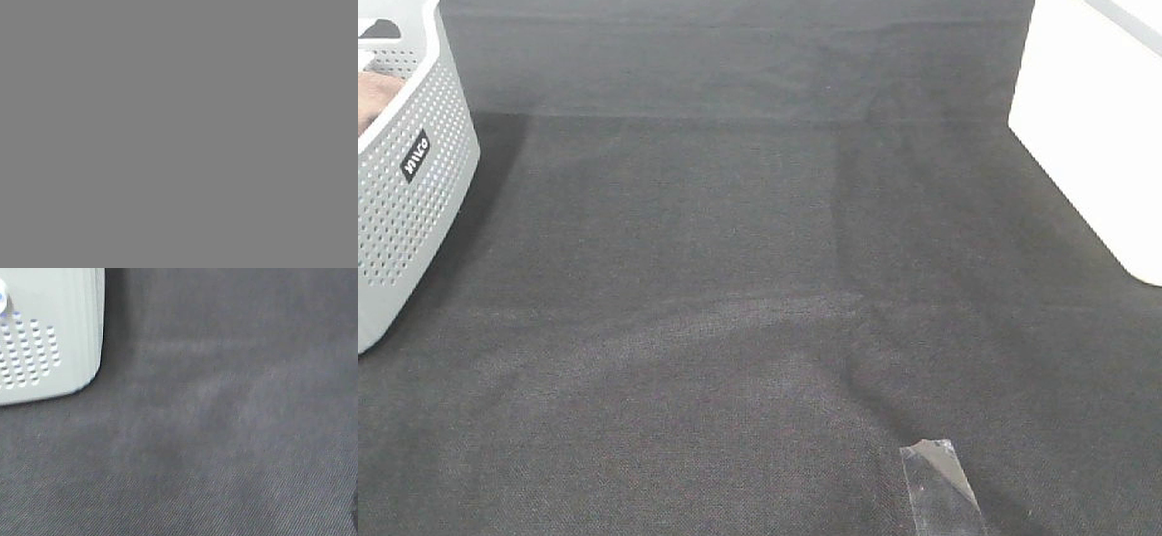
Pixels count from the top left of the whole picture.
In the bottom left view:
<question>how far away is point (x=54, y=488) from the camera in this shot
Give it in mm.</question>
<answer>376mm</answer>
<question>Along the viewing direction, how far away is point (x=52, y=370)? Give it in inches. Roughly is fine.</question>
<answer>15in</answer>
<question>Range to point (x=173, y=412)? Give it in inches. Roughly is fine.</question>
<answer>17in</answer>
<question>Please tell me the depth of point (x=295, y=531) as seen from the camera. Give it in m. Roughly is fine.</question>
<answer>0.37m</answer>
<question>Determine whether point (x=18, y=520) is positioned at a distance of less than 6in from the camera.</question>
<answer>no</answer>
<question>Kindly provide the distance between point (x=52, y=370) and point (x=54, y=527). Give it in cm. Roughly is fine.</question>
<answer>12cm</answer>
